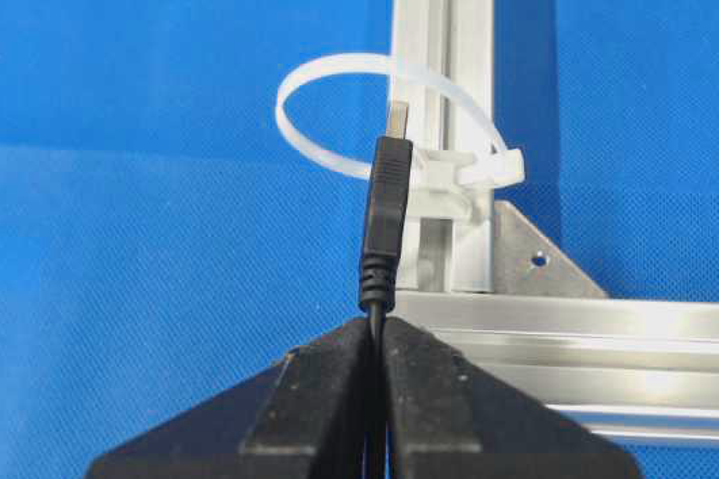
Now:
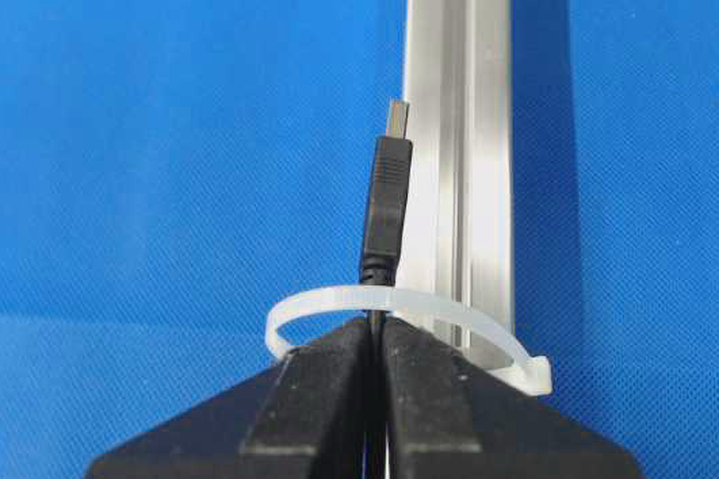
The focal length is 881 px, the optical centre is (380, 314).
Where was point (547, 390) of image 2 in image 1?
[523, 177]
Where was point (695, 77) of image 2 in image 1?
out of view
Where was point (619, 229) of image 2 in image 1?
[593, 75]
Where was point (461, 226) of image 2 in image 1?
[449, 59]
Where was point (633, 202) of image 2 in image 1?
[605, 52]
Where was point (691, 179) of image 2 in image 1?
[658, 33]
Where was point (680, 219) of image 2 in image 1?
[648, 67]
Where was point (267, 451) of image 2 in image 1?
on the gripper
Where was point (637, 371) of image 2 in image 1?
[606, 192]
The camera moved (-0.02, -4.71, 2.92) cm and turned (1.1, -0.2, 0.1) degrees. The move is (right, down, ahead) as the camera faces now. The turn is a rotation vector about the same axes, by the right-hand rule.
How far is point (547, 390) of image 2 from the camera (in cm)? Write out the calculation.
Same point in image 1: (523, 177)
Lens distortion: small
Without the rotation = (523, 177) rotated by (-1.1, 0.2, -0.1) degrees = (526, 194)
Parallax in y = 194 - 390 = -196 px
Pixels from centre = 194 - 314 = -120 px
Depth = (focal length × move down - pixels from centre × move ahead) / parallax = (881 × (-4.71) - (-120) × 2.92) / (-196) = (-4149.51 - (-350.4)) / (-196) = -3799.11 / (-196) = 19.4 cm
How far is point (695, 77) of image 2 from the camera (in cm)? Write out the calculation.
Same point in image 1: out of view, so can't triangulate
Depth by eye ≈ 28.0 cm
